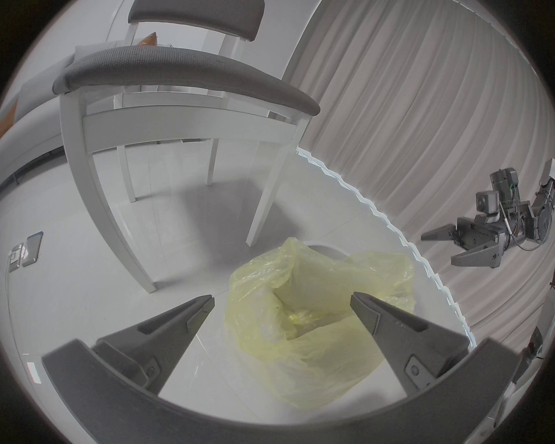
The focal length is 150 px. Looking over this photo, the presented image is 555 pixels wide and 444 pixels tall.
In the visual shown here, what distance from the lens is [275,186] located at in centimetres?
35.5

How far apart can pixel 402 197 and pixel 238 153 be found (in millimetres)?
1373

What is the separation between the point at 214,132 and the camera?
0.170 meters

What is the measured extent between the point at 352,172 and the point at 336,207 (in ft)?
1.889

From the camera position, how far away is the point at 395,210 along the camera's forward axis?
1.107m

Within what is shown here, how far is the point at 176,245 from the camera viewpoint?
40.6 centimetres

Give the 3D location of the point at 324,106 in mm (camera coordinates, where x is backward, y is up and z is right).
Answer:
(-1268, 1208, 478)

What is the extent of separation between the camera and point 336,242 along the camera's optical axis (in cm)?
70.1

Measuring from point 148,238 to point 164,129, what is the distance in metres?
0.410

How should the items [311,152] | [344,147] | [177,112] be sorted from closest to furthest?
1. [177,112]
2. [344,147]
3. [311,152]

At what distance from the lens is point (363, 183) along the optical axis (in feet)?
4.173

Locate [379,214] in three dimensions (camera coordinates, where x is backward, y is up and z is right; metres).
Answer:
(-1.198, 0.082, 0.908)

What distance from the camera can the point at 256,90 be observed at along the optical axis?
139 mm

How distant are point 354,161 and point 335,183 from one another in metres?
0.290

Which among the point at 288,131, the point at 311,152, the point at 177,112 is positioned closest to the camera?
the point at 177,112

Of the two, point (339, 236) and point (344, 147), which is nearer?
point (339, 236)

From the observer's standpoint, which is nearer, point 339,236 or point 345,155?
point 339,236

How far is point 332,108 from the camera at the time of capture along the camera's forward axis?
1.250 metres

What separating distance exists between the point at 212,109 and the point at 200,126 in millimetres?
28

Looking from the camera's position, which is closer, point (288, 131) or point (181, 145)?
point (288, 131)

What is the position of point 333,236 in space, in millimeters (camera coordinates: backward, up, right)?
(-727, -67, 277)

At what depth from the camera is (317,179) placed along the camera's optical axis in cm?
120.4

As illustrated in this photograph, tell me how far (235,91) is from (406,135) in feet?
4.583
